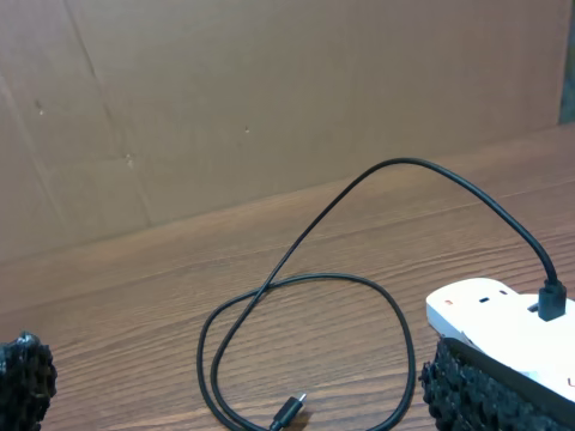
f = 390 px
Measured from the camera, the black plug at (551, 309) is 9.0 inches away.
The left-right offset of the black plug at (551, 309) with respect to the end effector is 7.2 inches to the right.
